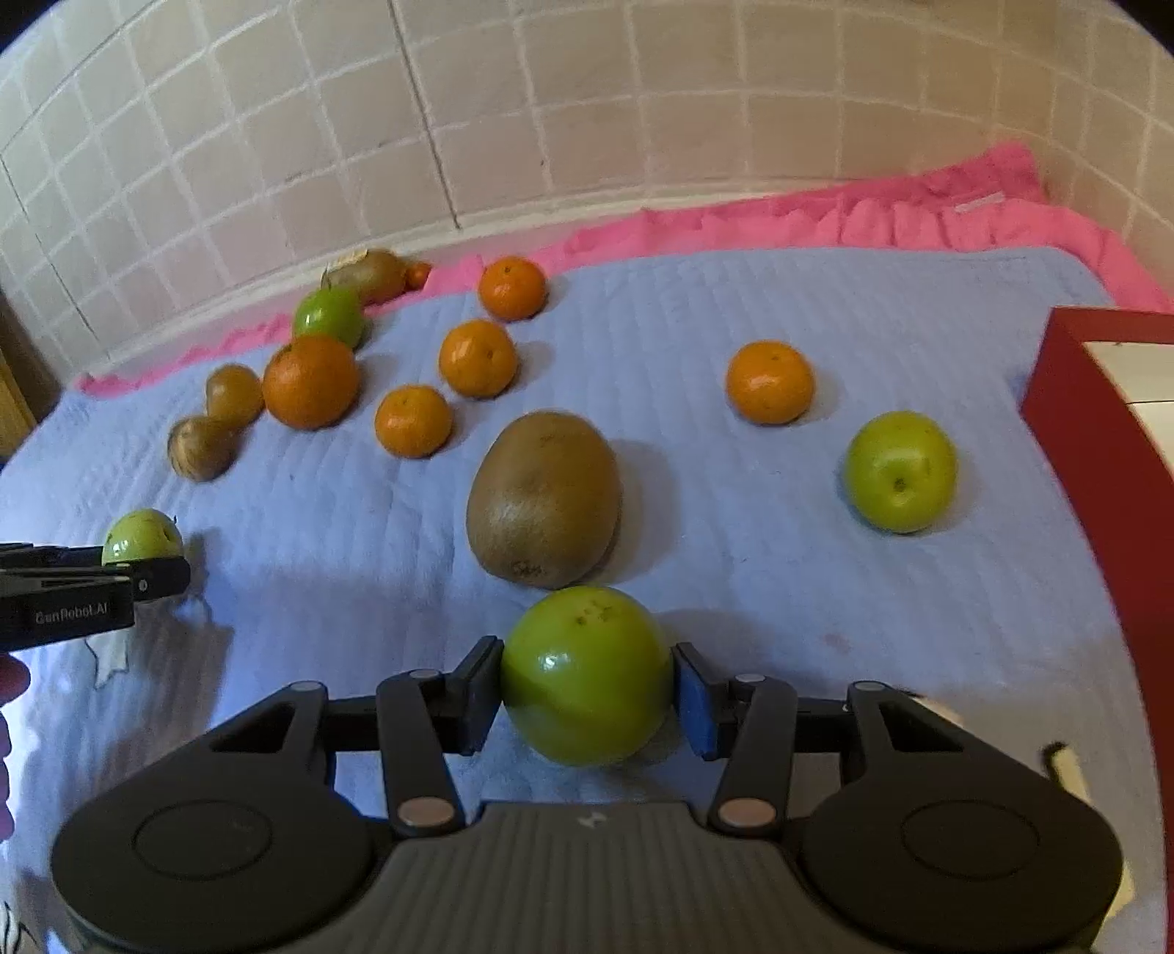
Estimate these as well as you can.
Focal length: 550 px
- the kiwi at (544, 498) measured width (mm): 55
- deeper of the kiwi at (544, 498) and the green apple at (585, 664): kiwi
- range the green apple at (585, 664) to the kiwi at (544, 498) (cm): 7.5
